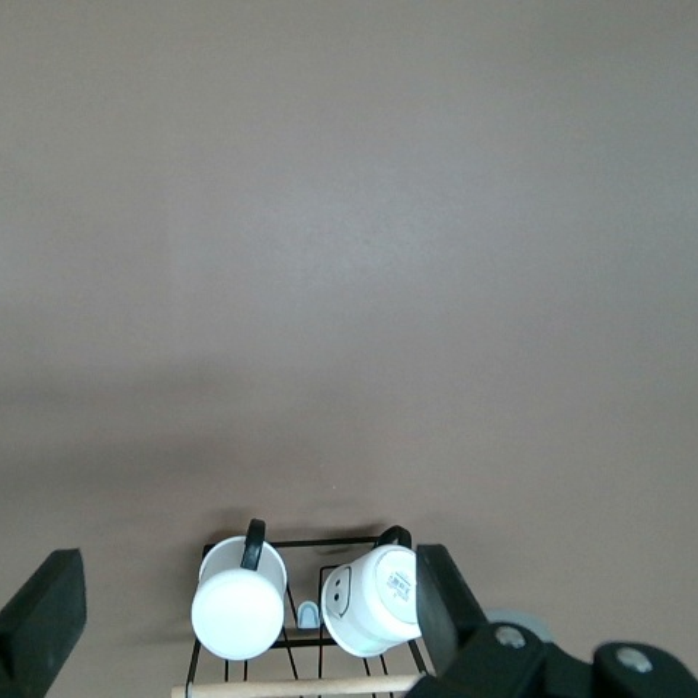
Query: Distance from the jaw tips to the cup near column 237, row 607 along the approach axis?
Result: Approximately 326 millimetres.
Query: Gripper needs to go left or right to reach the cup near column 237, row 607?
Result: I'm going with left.
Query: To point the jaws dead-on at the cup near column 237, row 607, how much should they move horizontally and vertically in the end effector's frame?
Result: Go 33 millimetres to the left and 213 millimetres down.
